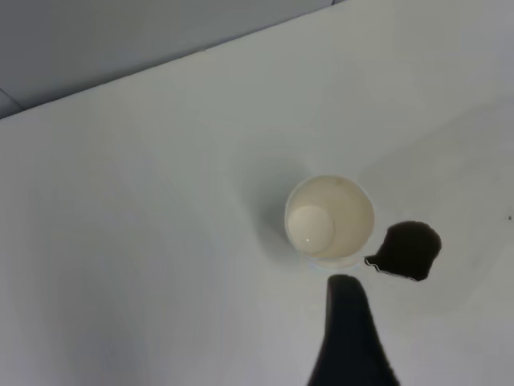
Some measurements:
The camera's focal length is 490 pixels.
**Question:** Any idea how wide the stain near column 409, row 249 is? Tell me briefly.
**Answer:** 63 millimetres, roughly.

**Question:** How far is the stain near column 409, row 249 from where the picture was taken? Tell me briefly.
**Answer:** That's 598 millimetres.

